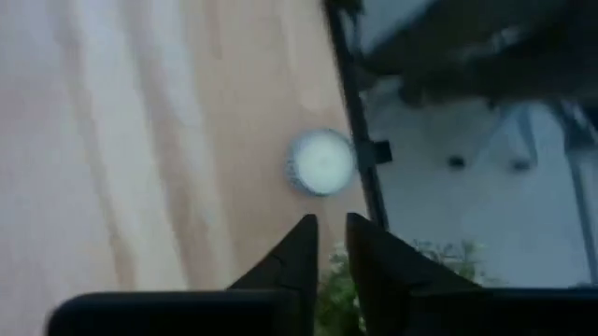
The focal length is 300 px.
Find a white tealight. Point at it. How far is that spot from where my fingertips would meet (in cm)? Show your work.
Where the fingertips would meet: at (329, 224), depth: about 11.0 cm
White tealight: at (320, 161), depth: about 28.6 cm
Forward = object depth - fingertip depth = 28.6 - 11.0 = 17.6 cm
Right of the fingertips: about 0.8 cm
Down from the fingertips: about -2.9 cm
Distance = sqrt(forward^2 + right^2 + down^2) = sqrt(17.6^2 + 0.8^2 + (-2.9)^2) = 17.9 cm
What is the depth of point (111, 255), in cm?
24.5
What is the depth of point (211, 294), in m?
0.036
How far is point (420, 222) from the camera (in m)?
0.327
